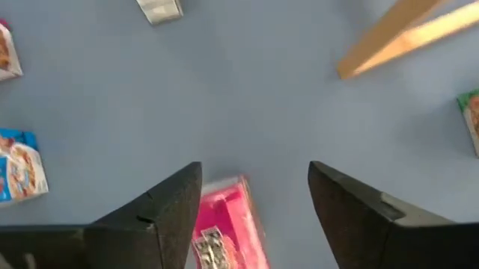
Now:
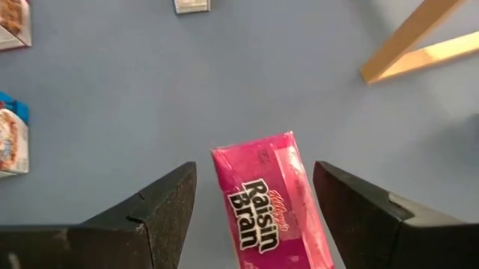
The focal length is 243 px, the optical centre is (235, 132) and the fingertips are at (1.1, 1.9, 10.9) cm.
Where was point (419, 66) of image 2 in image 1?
[397, 54]
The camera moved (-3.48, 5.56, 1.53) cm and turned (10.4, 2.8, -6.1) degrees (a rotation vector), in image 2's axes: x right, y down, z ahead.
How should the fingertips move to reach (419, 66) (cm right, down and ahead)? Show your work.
Same point in image 1: (397, 54)
Lens distortion: small
Corrected for the turn = (397, 54) rotated by (-10.4, -2.8, 6.1) degrees = (380, 118)
Disparity in y = 118 − 66 = 52 px
Pixels from centre = 118 − 132 = -14 px
Depth = (focal length × move down − pixels from centre × move ahead) ÷ disparity = (243 × 5.56 − (-14) × 1.53) ÷ 52 = (1351.08 − (-21.42)) ÷ 52 = 1372.5 ÷ 52 = 26.4 cm
Right of the camera ≈ 20.3 cm
Down from the camera ≈ -7.3 cm
Offset = (right, down, depth) − fingertips = (20.3, -7.3, 26.4) − (1.1, 1.9, 10.9) = (19.2, -9.2, 15.5) cm
Would the fingertips close on that exact spot? no
